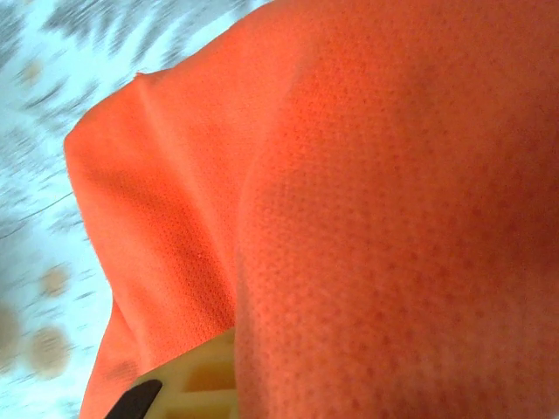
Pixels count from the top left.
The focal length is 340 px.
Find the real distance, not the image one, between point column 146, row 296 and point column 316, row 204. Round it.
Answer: 8 cm.
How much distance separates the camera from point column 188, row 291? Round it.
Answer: 11 cm.
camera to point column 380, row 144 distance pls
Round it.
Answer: 6 cm.
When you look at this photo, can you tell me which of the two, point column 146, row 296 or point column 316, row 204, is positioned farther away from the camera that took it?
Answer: Point column 146, row 296.
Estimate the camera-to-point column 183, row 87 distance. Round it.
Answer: 12 cm.
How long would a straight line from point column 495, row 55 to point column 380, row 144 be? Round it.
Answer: 3 cm.
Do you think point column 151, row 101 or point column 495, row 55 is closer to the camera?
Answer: Point column 495, row 55.
